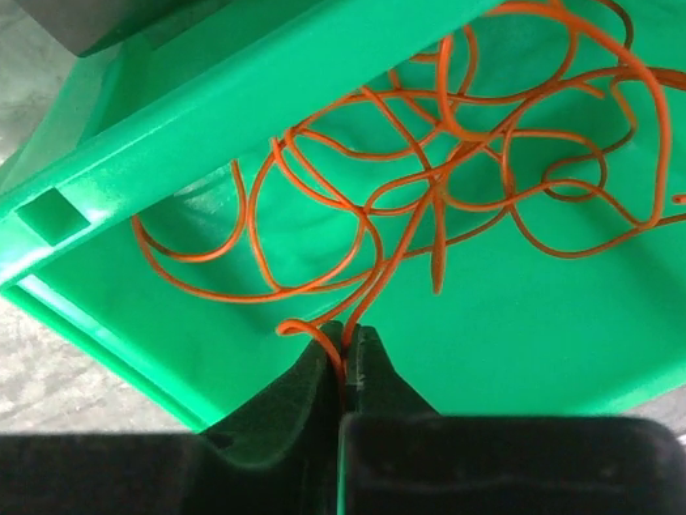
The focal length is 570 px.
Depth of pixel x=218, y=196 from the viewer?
6.6 in
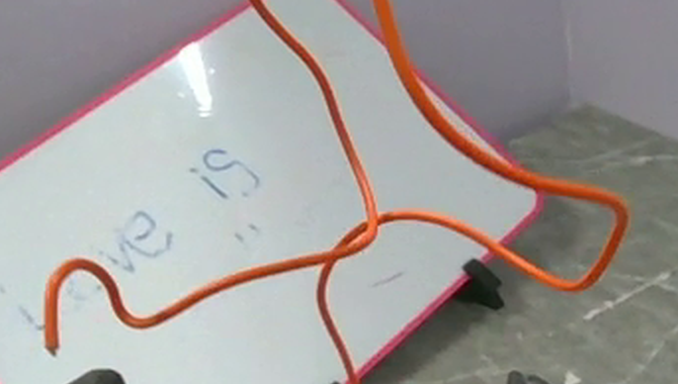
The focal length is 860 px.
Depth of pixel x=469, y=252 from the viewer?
26.4 in
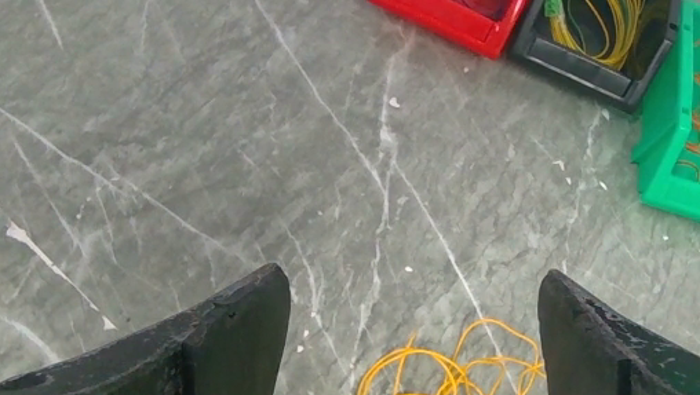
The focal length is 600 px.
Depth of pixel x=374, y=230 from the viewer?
17.2 in
